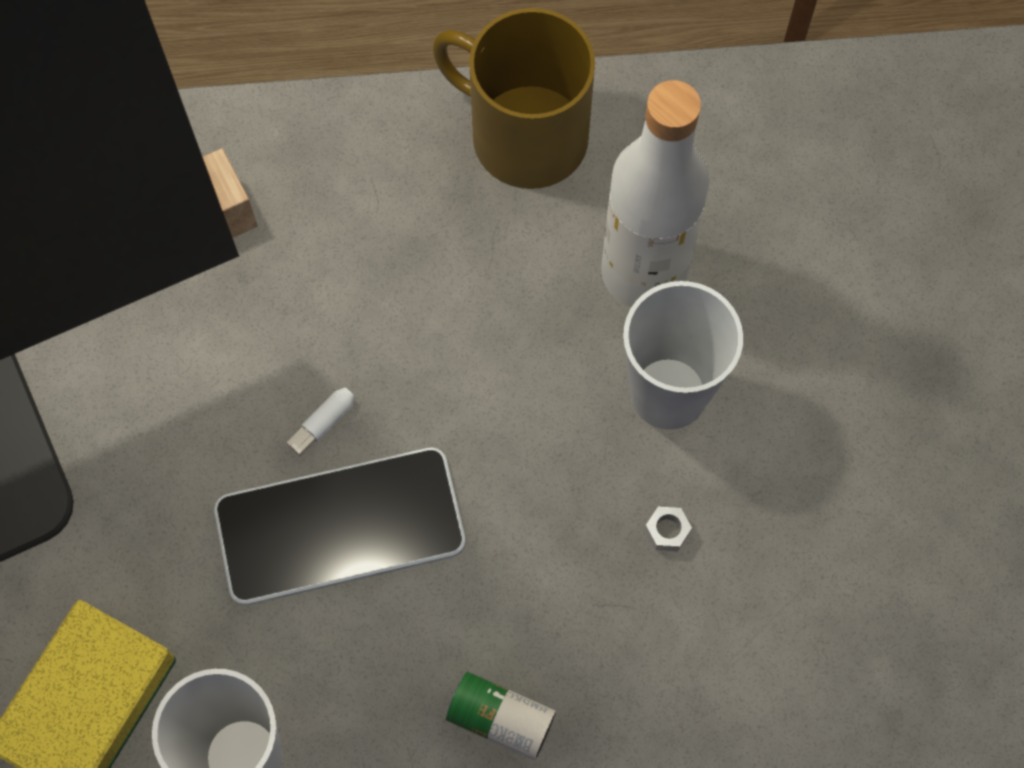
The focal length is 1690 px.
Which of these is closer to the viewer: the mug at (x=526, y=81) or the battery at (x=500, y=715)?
battery
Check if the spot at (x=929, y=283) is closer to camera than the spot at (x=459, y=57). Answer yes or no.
yes
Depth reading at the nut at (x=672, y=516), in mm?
1103
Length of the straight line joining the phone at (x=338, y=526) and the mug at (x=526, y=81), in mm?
350
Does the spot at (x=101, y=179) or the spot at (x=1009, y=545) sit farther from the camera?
spot at (x=1009, y=545)
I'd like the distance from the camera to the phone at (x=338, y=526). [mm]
1102
